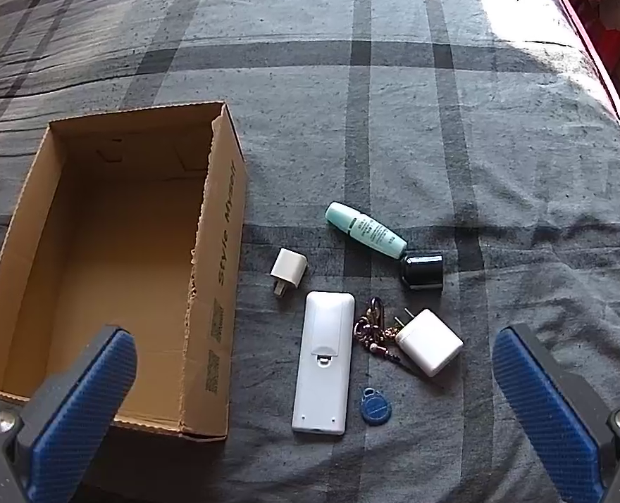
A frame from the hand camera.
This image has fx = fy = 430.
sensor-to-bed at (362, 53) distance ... 553 mm
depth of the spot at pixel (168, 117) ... 402 mm
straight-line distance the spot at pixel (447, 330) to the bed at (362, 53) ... 392 mm
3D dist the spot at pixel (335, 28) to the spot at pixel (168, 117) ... 320 mm
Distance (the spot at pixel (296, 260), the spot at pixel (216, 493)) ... 237 mm
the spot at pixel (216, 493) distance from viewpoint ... 348 mm
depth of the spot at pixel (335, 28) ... 580 mm
